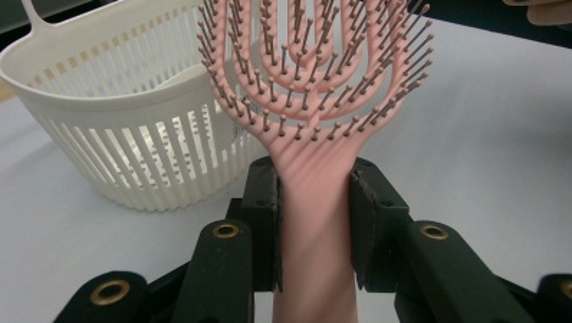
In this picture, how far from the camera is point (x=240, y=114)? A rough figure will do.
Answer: Roughly 8 cm.
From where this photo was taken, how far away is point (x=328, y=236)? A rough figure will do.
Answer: 8 cm from the camera.
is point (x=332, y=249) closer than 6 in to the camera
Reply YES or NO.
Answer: YES
